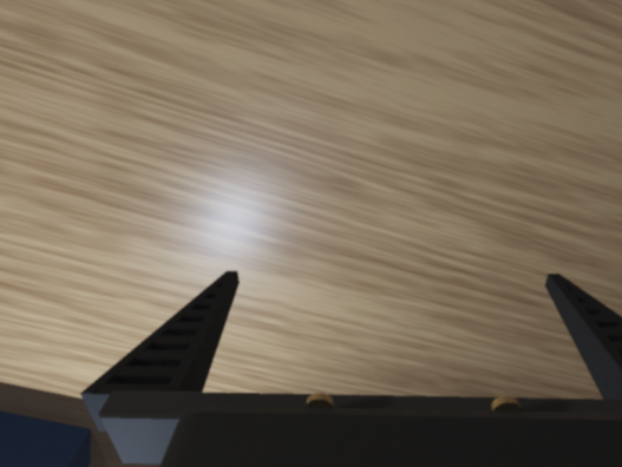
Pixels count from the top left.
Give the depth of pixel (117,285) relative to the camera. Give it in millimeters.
Maybe 361 millimeters.

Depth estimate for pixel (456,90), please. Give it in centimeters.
About 24.6 centimeters from the camera.

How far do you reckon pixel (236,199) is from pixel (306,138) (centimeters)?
Looks like 7.2 centimeters.

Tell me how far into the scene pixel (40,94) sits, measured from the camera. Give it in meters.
It's 0.277 meters away.

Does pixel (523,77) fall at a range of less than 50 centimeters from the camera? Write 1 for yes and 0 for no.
1

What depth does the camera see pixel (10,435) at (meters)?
Around 1.984 meters.

